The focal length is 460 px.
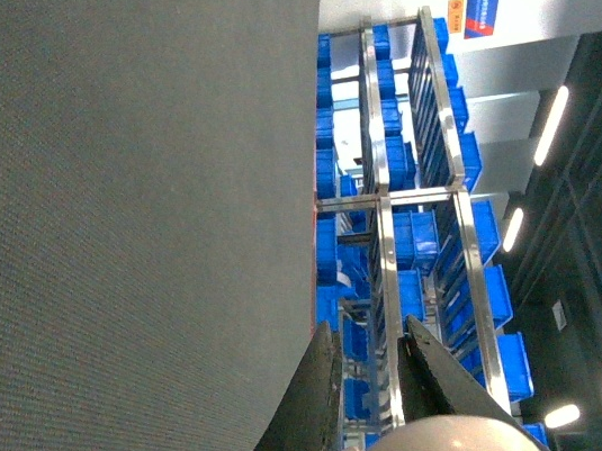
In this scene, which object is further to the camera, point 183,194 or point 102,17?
point 183,194

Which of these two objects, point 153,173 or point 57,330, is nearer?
point 57,330

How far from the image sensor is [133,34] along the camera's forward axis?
11.15 inches

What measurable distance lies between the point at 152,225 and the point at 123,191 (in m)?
0.035

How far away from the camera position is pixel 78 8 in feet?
0.759

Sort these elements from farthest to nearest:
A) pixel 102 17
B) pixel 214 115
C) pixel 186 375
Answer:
1. pixel 214 115
2. pixel 186 375
3. pixel 102 17

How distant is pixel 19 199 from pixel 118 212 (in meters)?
0.067

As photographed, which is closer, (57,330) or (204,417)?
(57,330)

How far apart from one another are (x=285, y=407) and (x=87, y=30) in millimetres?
235

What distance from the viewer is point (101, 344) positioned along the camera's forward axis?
0.760 ft

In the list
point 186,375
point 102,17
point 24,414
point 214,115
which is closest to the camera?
point 24,414

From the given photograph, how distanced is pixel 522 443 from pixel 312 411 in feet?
0.100

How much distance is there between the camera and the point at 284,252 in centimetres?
64.3

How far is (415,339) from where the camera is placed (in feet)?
0.290

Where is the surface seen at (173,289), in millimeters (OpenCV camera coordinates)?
(-86, 44, 310)

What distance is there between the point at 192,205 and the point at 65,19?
0.513ft

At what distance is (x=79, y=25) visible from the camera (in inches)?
9.11

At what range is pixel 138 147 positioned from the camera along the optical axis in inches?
11.02

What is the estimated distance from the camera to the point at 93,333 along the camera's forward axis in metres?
0.226

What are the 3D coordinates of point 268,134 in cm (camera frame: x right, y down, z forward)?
(-4.3, -12.3, 60.9)

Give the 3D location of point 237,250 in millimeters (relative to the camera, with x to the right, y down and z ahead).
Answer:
(-62, 25, 449)

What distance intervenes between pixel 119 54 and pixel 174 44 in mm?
84

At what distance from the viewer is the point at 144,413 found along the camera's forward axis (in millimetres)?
265
